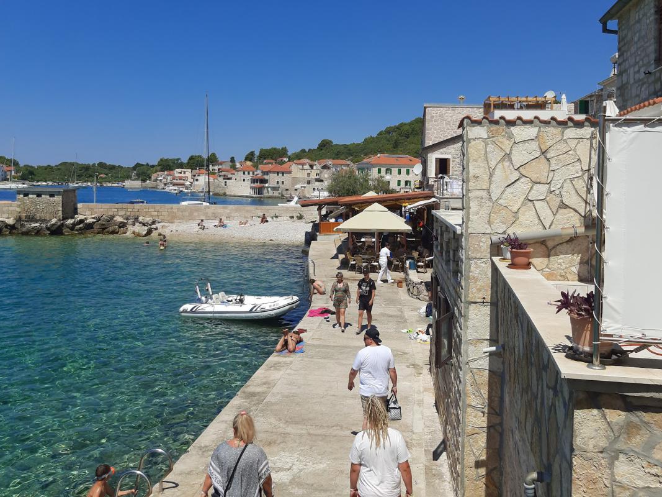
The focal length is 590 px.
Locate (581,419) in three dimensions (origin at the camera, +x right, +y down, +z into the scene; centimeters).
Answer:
(122, 83, 283)

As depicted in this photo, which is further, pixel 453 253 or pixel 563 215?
pixel 453 253

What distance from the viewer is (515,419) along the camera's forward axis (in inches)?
187

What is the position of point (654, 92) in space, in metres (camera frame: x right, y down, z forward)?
(6.27, -3.02, 11.29)

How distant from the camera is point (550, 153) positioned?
6.01m

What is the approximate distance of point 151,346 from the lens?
17667 mm

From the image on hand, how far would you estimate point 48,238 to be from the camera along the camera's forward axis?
168 ft

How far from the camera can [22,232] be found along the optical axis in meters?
53.7

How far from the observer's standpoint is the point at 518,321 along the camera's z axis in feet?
14.7

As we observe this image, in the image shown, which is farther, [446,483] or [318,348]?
[318,348]

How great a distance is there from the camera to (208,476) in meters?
5.22

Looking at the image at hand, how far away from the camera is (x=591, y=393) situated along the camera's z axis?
281 cm

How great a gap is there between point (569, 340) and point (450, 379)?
4.50 metres

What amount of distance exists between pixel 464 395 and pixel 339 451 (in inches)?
91.2

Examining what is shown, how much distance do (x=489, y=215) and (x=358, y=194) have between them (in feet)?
226

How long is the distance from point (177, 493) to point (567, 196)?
548 centimetres

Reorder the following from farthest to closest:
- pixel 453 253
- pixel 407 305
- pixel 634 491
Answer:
pixel 407 305 > pixel 453 253 > pixel 634 491

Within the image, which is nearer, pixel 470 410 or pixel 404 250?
pixel 470 410

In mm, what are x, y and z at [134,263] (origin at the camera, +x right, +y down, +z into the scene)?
(-12369, 918, 37106)

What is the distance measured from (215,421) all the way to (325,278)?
13191 mm

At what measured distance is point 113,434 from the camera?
11291mm

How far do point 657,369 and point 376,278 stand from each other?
19.0 m

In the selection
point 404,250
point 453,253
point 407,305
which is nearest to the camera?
point 453,253
